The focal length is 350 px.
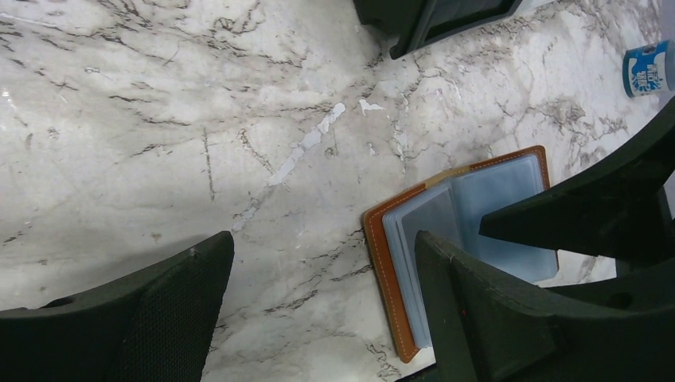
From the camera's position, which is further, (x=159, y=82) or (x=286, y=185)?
(x=286, y=185)

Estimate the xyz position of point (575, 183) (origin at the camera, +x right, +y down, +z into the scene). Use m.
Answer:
(0.132, -0.007, 0.193)

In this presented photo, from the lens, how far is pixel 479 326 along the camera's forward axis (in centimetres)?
8.4

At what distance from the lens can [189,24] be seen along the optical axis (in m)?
0.147

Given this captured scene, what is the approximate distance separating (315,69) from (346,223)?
0.281 ft

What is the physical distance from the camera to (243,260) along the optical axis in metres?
0.163

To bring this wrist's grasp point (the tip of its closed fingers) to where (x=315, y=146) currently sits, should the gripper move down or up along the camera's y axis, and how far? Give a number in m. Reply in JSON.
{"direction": "up", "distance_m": 0.045}

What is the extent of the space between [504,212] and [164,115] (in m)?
0.199

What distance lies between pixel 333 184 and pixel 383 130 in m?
0.049

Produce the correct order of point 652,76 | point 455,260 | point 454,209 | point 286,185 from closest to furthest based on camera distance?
point 455,260, point 286,185, point 454,209, point 652,76

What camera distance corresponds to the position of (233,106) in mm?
159

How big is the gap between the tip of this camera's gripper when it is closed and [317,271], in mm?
45

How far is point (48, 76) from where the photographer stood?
0.395ft

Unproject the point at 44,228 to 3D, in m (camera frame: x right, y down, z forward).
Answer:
(-0.105, 0.012, 0.121)

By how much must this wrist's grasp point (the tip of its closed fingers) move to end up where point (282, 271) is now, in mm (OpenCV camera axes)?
(-23, 20, 26)

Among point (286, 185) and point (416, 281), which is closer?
point (286, 185)

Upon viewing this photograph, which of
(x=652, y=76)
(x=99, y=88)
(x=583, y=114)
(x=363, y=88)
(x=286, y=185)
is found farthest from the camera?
(x=652, y=76)

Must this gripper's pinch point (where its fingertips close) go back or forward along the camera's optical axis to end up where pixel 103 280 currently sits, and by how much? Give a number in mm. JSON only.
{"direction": "back", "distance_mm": 18}

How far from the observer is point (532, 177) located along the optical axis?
0.240m

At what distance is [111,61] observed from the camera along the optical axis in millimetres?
131

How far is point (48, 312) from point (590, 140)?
0.488 metres

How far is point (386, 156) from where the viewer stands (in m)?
0.214

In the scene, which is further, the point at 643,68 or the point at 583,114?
the point at 643,68

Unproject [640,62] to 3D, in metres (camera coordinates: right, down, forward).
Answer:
(0.388, -0.172, 0.442)

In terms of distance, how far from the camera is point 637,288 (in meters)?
0.128

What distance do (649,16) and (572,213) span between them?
0.533 meters

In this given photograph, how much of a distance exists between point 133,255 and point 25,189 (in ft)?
0.136
